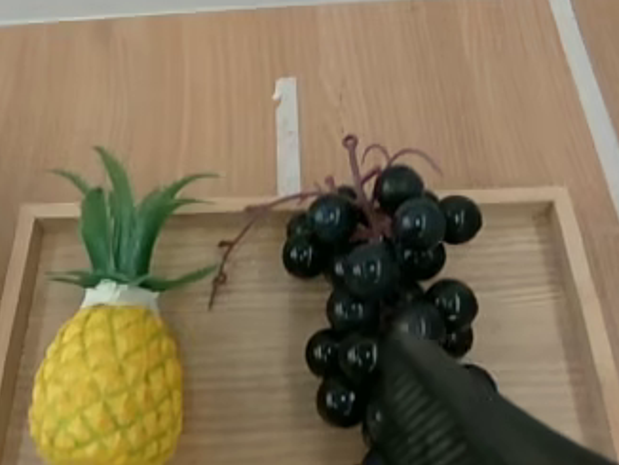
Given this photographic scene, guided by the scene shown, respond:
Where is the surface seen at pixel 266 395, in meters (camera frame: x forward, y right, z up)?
(0.323, -0.019, -0.069)

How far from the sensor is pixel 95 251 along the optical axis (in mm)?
302

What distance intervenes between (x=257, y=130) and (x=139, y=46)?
98 mm

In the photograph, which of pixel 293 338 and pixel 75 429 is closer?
pixel 75 429

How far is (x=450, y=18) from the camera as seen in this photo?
0.43 meters

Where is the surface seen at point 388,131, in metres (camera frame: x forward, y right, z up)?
(0.395, 0.042, 0.054)

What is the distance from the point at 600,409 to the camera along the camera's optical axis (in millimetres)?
305

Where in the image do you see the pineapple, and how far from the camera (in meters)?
[105,388], 0.267 meters

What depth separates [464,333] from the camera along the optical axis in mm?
300

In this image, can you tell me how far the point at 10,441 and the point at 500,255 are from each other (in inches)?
9.13

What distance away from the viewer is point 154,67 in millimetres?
423

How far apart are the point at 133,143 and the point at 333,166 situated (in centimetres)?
11.0

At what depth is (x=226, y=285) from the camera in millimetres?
347

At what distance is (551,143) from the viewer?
38.7 centimetres

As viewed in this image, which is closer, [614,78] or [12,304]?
[12,304]

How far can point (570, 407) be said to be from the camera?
31.6 centimetres

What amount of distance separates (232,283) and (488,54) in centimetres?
19.8

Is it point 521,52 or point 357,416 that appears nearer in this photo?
point 357,416
